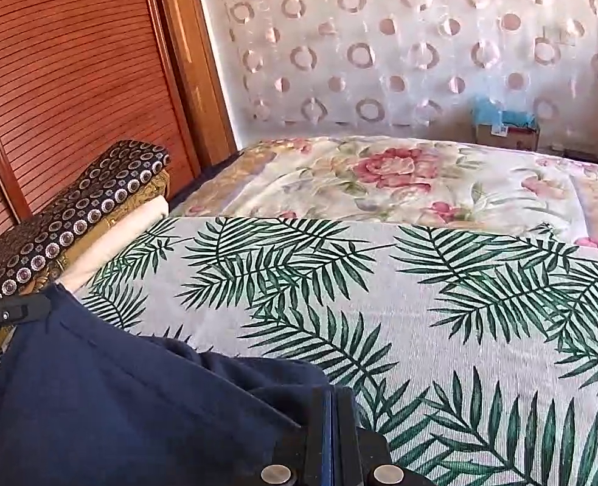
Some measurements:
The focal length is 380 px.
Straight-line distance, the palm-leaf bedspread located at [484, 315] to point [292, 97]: 211.6 centimetres.
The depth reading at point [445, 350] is 29.5 centimetres.
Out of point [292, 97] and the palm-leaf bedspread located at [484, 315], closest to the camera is the palm-leaf bedspread located at [484, 315].
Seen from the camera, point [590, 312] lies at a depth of 28.8 centimetres.
